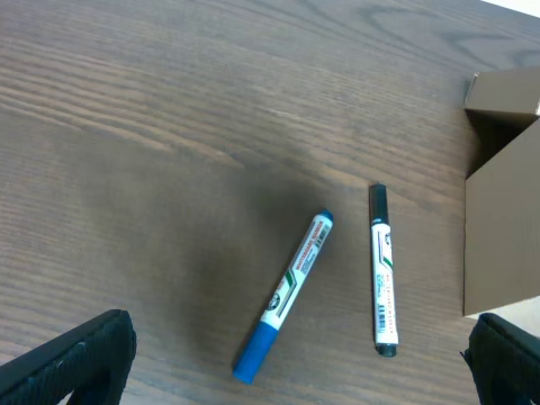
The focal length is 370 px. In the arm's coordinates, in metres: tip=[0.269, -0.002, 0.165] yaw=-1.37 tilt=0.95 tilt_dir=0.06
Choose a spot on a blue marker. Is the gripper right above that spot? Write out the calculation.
Blue marker: at (263, 338)
Where the gripper would land: (247, 368)
Gap right in the image ≈ 0.009 m
Gap up in the image ≈ 0.019 m
Image right, in the arm's axes = (cos(yaw), sin(yaw)) = (cos(-1.37), sin(-1.37)) = (0.199, -0.980)
Image up, in the arm's axes = (-sin(yaw), cos(yaw)) = (0.980, 0.199)
Move = gap right × image right + gap up × image up = 0.009 × (0.199, -0.980) + 0.019 × (0.980, 0.199) = (0.020, -0.005) m
New position = tip + move = (0.269, -0.002) + (0.020, -0.005) = (0.289, -0.007) m
Distance to move = √(0.020² + (-0.005)²) = 0.021 m
Lined up (within 0.02 m)? 0.021 ≥ 0.02, so no
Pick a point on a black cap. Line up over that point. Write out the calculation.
Black cap: at (378, 190)
Where the gripper would land: (247, 368)
Gap right in the image ≈ 0.104 m
Gap up in the image ≈ 0.144 m
Image right, in the arm's axes = (cos(yaw), sin(yaw)) = (cos(-1.37), sin(-1.37)) = (0.199, -0.980)
Image up, in the arm's axes = (-sin(yaw), cos(yaw)) = (0.980, 0.199)
Move = gap right × image right + gap up × image up = 0.104 × (0.199, -0.980) + 0.144 × (0.980, 0.199) = (0.162, -0.073) m
New position = tip + move = (0.269, -0.002) + (0.162, -0.073) = (0.431, -0.075) m
Distance to move = √(0.162² + (-0.073)²) = 0.178 m
Lined up before moving (within 0.02 m)? 0.178 ≥ 0.02, so no
